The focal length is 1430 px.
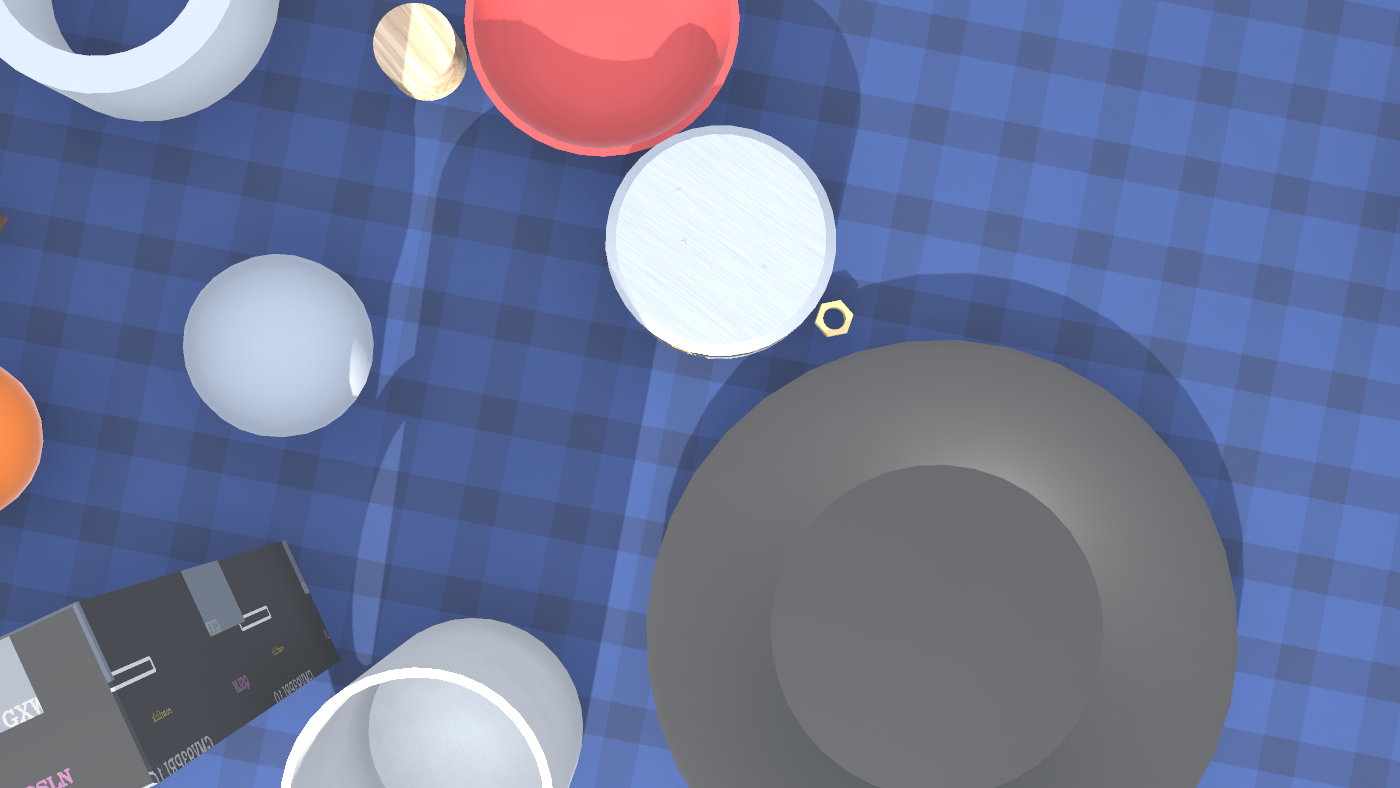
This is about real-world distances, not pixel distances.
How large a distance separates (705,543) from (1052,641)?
0.139 meters

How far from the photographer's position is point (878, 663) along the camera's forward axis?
54.9 cm

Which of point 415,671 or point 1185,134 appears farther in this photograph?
point 1185,134

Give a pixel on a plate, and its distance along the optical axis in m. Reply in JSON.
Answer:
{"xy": [941, 587], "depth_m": 0.549}

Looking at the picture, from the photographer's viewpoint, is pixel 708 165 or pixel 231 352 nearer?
pixel 231 352

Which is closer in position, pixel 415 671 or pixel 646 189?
pixel 415 671

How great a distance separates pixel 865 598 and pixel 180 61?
0.320 m

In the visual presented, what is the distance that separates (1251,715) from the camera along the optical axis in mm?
552

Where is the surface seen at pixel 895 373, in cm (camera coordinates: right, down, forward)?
(7.4, -0.8, 54.1)

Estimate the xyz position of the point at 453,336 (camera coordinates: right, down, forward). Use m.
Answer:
(-0.096, -0.022, 0.555)

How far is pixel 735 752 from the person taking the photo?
54.1 cm

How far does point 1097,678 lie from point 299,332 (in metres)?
0.324

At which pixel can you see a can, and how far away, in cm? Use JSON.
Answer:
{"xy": [720, 241], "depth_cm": 52.0}

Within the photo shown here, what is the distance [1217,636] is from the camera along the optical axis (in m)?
0.539

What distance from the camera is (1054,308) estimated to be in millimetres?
555

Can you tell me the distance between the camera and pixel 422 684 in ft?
1.800

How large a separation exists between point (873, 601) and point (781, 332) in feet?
0.368

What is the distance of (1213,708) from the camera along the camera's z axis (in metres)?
0.538

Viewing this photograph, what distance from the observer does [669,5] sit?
0.553 metres
